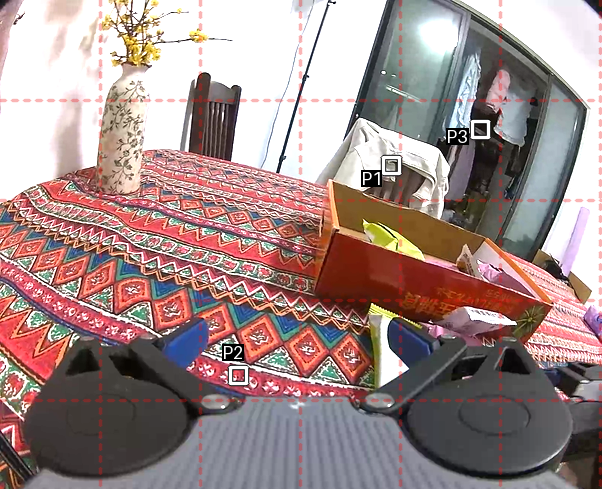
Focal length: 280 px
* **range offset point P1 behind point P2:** 102 centimeters
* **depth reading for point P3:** 264 centimeters
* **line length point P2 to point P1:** 121 centimeters
